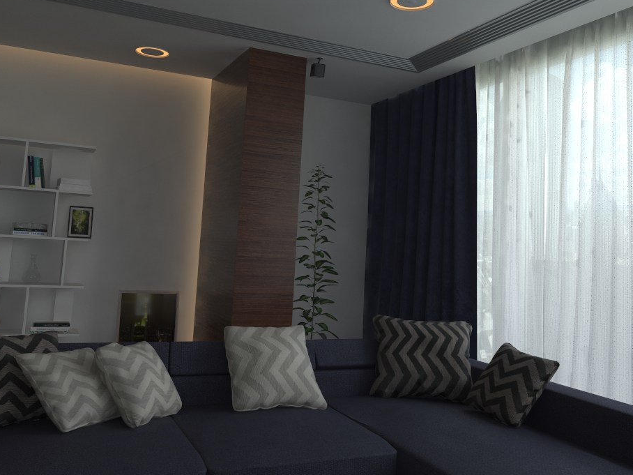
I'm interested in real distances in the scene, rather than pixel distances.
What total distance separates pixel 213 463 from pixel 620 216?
257cm

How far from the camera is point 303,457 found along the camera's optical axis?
255 cm

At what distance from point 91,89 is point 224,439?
346cm

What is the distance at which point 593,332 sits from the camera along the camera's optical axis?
362 cm

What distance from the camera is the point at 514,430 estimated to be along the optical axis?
118 inches

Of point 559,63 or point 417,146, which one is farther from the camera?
point 417,146

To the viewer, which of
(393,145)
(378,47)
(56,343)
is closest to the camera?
(56,343)

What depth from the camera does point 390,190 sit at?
559 cm

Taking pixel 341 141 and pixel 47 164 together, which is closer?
pixel 47 164

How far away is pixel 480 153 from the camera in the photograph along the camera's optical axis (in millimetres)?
4604

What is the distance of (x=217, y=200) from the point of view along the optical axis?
4870mm

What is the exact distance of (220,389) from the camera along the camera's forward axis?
10.8 feet

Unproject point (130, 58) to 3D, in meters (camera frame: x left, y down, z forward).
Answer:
(1.49, -1.43, 4.81)

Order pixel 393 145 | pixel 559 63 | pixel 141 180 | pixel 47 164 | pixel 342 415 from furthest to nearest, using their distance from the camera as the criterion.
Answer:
1. pixel 393 145
2. pixel 141 180
3. pixel 47 164
4. pixel 559 63
5. pixel 342 415

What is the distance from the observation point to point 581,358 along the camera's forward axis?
3749mm

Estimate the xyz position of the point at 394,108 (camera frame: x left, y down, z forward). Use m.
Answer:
(-0.72, -1.19, 5.59)

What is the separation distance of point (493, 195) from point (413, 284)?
119cm

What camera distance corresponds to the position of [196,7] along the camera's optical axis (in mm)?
3658

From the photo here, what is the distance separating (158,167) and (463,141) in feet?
8.40

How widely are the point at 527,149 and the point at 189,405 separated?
106 inches

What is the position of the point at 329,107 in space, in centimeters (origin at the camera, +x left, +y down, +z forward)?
(-12, -124, 580)

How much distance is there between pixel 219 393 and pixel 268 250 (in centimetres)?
138
